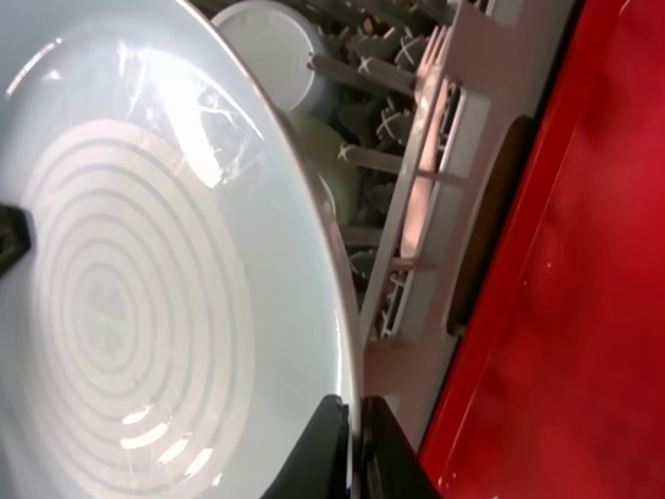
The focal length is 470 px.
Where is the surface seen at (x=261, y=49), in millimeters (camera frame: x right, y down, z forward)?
(-51, -145, 339)

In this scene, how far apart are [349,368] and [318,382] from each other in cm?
2.7

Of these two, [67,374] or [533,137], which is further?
[533,137]

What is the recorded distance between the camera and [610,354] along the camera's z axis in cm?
25.6

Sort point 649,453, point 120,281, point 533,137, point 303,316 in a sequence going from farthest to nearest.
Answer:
point 533,137, point 649,453, point 120,281, point 303,316

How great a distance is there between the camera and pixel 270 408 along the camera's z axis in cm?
12.0

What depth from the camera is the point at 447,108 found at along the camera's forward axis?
0.25 meters

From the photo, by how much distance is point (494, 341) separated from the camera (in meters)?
0.30

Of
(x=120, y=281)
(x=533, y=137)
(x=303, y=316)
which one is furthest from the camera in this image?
(x=533, y=137)

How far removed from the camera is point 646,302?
0.797 ft

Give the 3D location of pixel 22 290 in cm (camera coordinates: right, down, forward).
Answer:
(-10.6, 1.4, 16.3)

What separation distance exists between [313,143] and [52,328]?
0.650ft

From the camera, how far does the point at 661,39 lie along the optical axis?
9.41 inches

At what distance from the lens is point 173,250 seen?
5.13 inches

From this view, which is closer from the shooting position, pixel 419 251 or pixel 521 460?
pixel 419 251

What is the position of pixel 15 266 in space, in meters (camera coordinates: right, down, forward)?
(-0.109, 0.006, 0.164)

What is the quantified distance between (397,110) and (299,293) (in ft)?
0.85

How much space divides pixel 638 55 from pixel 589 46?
2.6 cm

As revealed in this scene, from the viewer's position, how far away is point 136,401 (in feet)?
0.49

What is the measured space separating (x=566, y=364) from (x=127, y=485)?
0.24m

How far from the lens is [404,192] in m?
0.24

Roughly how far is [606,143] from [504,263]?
0.297ft

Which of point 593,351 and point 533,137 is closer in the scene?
point 593,351
